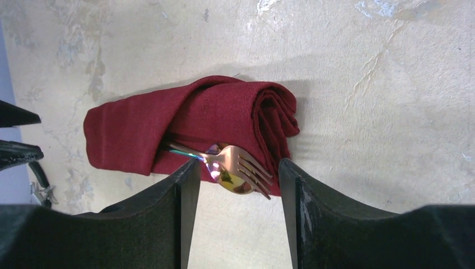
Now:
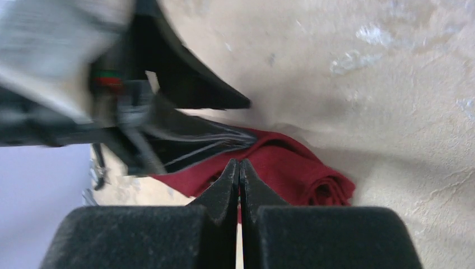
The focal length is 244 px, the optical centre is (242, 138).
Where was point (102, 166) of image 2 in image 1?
[46, 186]
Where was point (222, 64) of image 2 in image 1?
[161, 32]
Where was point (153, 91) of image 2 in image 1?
moved
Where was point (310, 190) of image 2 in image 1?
[257, 105]
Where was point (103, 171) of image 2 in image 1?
[48, 191]
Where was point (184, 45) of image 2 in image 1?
moved
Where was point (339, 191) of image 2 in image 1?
[283, 105]
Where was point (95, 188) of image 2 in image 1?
hidden
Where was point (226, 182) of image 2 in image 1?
on the gripper
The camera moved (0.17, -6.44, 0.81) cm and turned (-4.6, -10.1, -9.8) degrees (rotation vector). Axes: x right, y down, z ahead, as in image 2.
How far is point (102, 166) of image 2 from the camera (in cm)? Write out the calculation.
Match in image 1: (46, 186)
Lens distortion: small
With the camera's turn undone = (46, 186) rotated by (4.6, 10.1, 9.8) degrees = (107, 135)
Disparity in y = 135 - 166 = -31 px
Pixels from centre = 135 - 138 = -3 px
Depth = (focal length × move down - pixels from centre × move ahead) / disparity = (244 × (-6.44) - (-3) × 0.81) / (-31) = (-1571.36 - (-2.43)) / (-31) = -1568.93 / (-31) = 50.6 cm
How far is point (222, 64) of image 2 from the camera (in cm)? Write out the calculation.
Match in image 1: (161, 32)
Lens distortion: small
With the camera's turn undone = (161, 32) rotated by (4.6, 10.1, 9.8) degrees = (225, 3)
Disparity in y = 3 - 64 = -61 px
Pixels from centre = 3 - 138 = -135 px
Depth = (focal length × move down - pixels from centre × move ahead) / disparity = (244 × (-6.44) - (-135) × 0.81) / (-61) = (-1571.36 - (-109.35)) / (-61) = -1462.01 / (-61) = 24.0 cm
